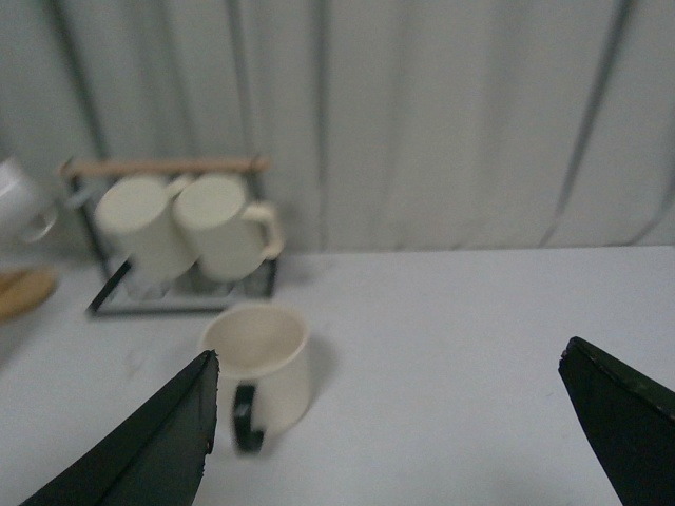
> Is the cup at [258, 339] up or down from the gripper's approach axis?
Down
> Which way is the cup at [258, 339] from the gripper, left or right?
Left
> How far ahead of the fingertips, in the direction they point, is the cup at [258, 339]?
25.4 cm
